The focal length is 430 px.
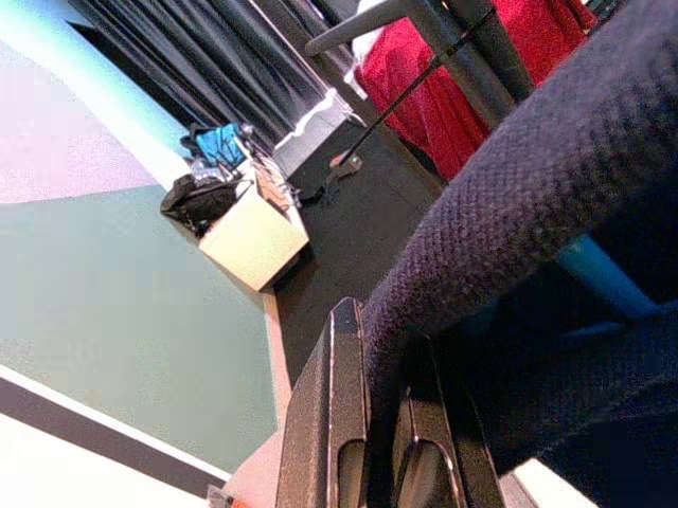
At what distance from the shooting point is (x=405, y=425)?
0.215ft

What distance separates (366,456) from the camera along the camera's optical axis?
6.2 cm

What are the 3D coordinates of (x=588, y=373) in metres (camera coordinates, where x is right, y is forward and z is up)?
(0.041, 0.070, -0.020)

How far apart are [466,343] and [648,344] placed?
2.9cm

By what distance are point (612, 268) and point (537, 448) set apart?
0.110ft

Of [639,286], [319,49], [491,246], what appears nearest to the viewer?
[491,246]

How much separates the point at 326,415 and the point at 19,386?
1038 mm

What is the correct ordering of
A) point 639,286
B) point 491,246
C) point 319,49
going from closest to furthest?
1. point 491,246
2. point 639,286
3. point 319,49

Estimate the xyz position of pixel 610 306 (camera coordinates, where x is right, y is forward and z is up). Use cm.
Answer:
(4.8, 7.5, -0.9)

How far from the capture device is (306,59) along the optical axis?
631 millimetres

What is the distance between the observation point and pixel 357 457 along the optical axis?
6.1 centimetres

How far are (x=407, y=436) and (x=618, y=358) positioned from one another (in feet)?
0.12

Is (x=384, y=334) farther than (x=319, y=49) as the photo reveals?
No

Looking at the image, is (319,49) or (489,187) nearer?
(489,187)

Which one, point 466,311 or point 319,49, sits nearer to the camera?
point 466,311

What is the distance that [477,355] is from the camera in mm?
83

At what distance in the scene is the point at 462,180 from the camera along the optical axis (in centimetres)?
6.2

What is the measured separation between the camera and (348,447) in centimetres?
6.2

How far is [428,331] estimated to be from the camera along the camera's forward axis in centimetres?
6.6

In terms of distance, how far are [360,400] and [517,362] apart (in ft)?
0.10

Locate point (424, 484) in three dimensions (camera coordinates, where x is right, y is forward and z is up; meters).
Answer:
(0.012, 0.062, -0.034)

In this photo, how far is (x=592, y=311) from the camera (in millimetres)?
77
